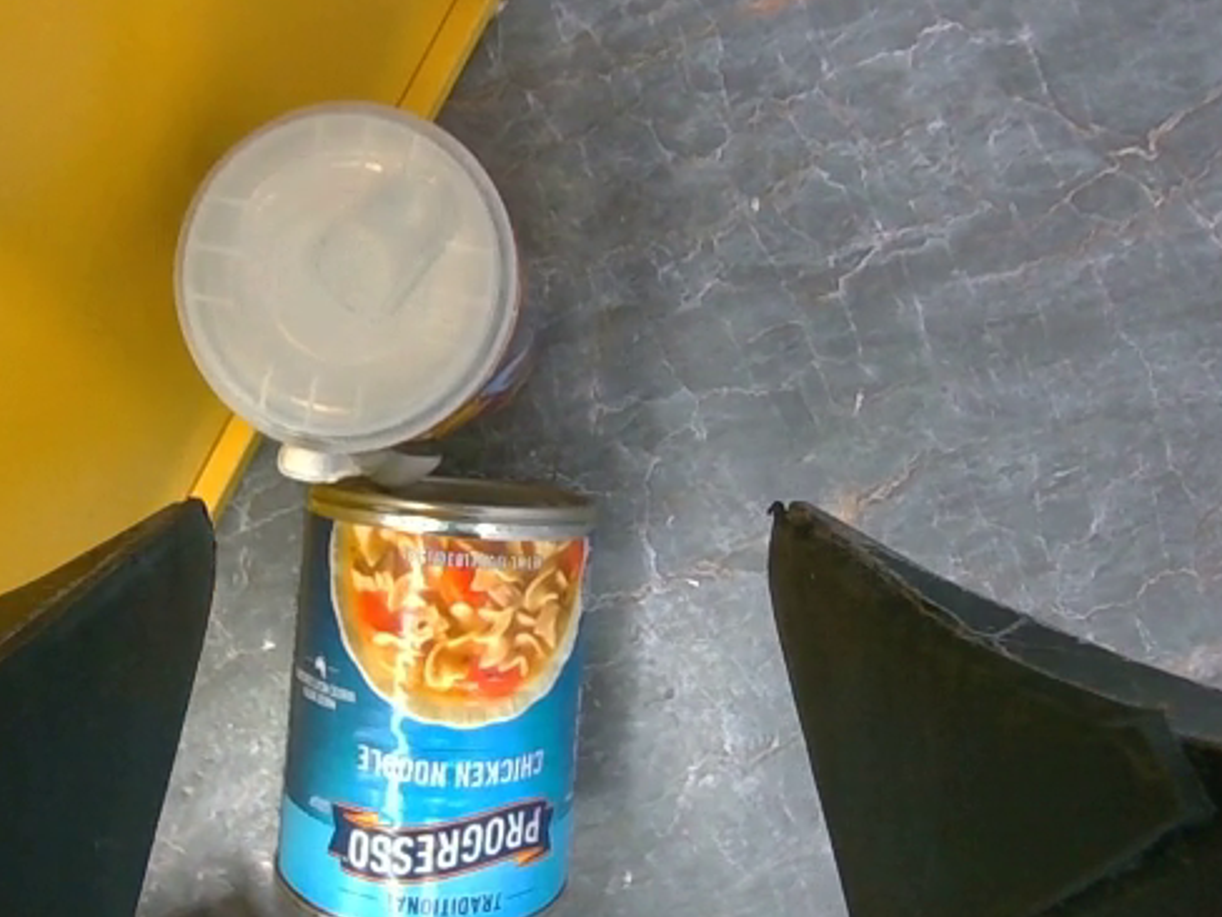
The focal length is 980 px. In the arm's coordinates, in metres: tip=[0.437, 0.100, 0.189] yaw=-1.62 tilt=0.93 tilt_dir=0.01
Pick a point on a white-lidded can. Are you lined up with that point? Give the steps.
White-lidded can: pixel (344, 259)
Going straight down, the gripper lands at: (519, 506)
Offset right in the picture ≈ -0.030 m
Offset up in the picture ≈ 0.050 m
Picture right, in the arm's axes = (cos(yaw), sin(yaw)) = (cos(-1.62), sin(-1.62)) = (-0.049, -0.999)
Picture up, in the arm's axes = (-sin(yaw), cos(yaw)) = (0.999, -0.049)
Move = offset right × picture right + offset up × picture up = -0.030 × (-0.049, -0.999) + 0.050 × (0.999, -0.049) = (0.051, 0.028) m
New position = tip + move = (0.437, 0.100) + (0.051, 0.028) = (0.488, 0.128) m
Length of the move = √(0.051² + 0.028²) = 0.058 m
Lined up (within 0.02 m)? 0.058 ≥ 0.02, so no
